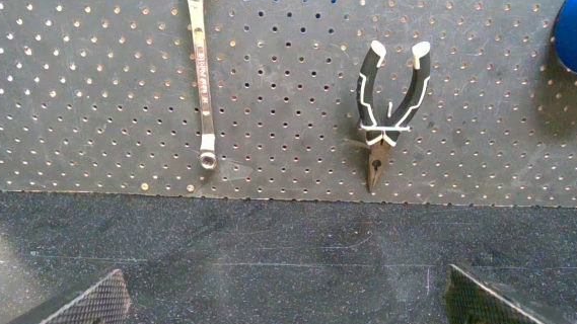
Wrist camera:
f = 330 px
<question>Now determine: the wrench at pixel (201,74) or the surface at (465,164), which is farther from the camera? Tell me briefly.</question>
<answer>The surface at (465,164) is more distant.</answer>
<question>Let me know the depth of the surface at (35,24). Tell me briefly.</question>
<answer>Estimated at 29.3 cm.</answer>
<question>From the camera, how far is the surface at (217,22)? Tell me briefly.</question>
<answer>Roughly 29.7 cm.</answer>
<question>In terms of distance to the camera, which is greater: the surface at (493,139) or the surface at (211,301)? Tell me briefly.</question>
<answer>The surface at (493,139) is further away.</answer>
<question>So how far away from us is the surface at (293,53) in this picture? Tell me briefly.</question>
<answer>It's 31.1 cm away.</answer>
